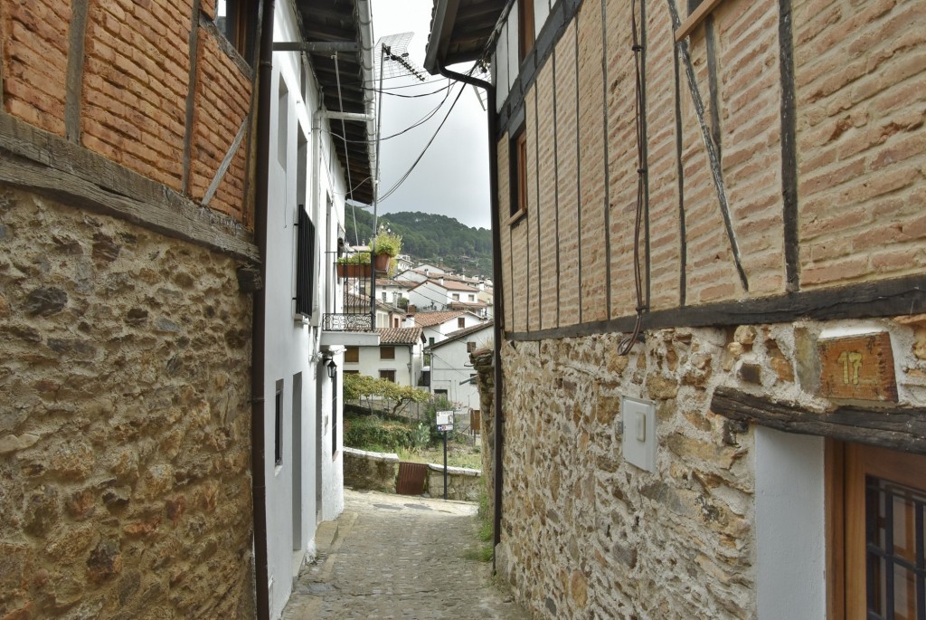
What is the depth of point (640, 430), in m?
3.49
